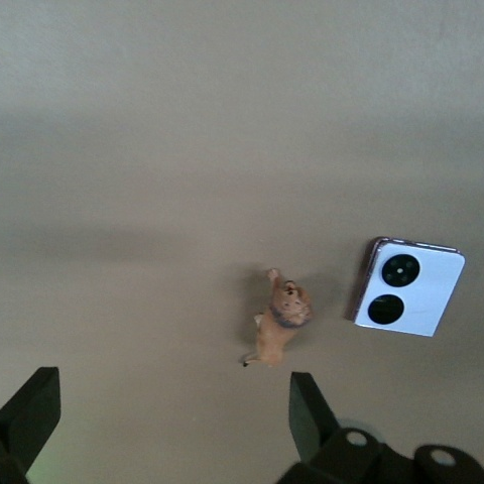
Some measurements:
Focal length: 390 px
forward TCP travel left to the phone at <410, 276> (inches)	6.9
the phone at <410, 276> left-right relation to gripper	right
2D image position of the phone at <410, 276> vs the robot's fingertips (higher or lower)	higher
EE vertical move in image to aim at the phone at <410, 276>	up
